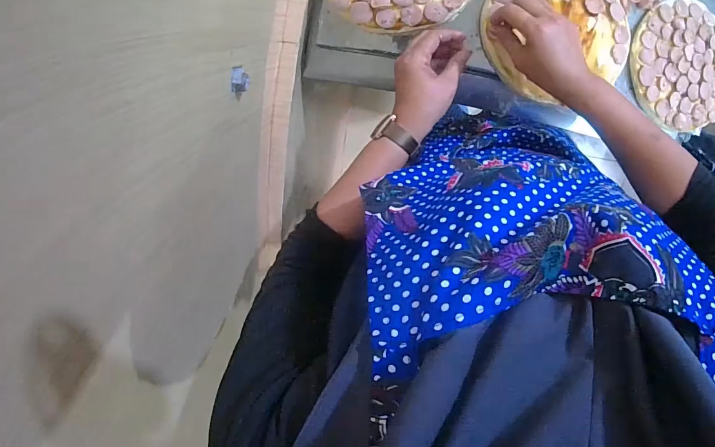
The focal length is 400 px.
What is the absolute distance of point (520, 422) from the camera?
158 millimetres

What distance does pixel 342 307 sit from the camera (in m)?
0.250

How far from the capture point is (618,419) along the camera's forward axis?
0.139 metres

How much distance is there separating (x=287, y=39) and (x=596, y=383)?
1.609 feet

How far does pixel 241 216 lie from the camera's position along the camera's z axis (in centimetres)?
48.9

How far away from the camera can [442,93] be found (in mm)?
408

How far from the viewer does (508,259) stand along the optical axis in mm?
196

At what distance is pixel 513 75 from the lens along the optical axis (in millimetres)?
434

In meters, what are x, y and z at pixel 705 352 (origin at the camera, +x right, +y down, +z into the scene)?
(0.178, 0.073, 0.140)

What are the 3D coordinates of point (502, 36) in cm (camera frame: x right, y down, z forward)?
(15.6, -21.3, 38.9)

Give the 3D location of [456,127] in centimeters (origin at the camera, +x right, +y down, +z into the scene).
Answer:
(12.8, -12.6, 49.6)

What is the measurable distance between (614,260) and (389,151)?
0.282m

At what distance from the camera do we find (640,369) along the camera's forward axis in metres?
0.148

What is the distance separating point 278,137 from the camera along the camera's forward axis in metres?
0.534
